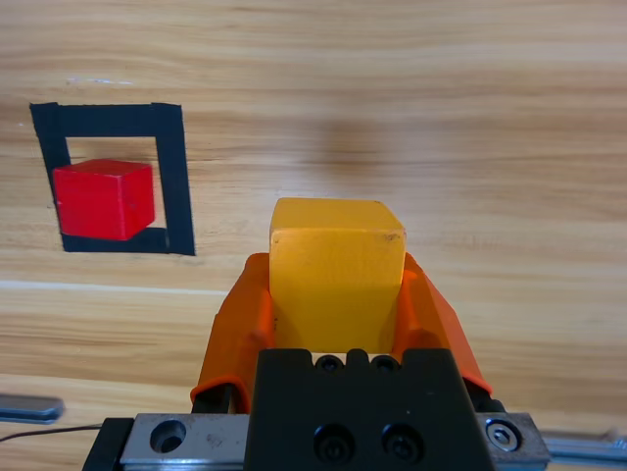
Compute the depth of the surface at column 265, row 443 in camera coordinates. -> Around 6.4 cm.
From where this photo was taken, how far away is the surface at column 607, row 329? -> Around 27.0 cm.
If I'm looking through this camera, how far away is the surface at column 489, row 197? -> Around 24.4 cm.
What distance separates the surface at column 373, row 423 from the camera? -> Around 6.7 cm.
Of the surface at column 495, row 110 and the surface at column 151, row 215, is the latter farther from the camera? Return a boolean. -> True
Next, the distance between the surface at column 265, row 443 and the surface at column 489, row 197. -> Around 22.5 cm.
